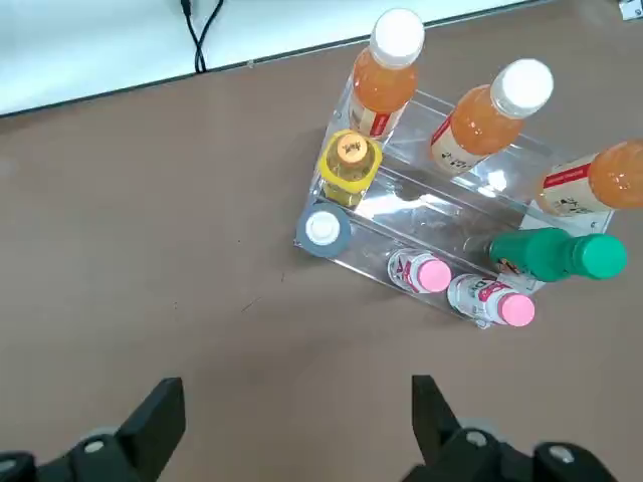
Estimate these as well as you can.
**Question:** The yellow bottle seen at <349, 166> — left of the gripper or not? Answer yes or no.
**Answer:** no

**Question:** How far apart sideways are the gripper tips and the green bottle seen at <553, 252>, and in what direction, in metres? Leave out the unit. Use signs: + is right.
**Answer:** +0.262

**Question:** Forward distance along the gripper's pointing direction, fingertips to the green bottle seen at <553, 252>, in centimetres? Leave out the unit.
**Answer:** 27.6

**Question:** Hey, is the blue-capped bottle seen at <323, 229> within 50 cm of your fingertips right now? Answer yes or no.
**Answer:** yes

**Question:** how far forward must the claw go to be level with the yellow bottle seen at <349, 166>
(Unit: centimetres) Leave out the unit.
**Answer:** 23.5

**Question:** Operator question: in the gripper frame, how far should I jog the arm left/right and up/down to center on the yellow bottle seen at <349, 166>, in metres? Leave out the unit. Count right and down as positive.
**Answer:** [+0.033, -0.102]

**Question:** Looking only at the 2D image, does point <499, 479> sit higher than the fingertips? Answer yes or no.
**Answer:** no

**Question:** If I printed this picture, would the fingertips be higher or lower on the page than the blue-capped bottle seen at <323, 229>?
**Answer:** lower

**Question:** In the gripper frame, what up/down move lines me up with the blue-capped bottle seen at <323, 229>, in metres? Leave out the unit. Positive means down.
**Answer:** -0.035

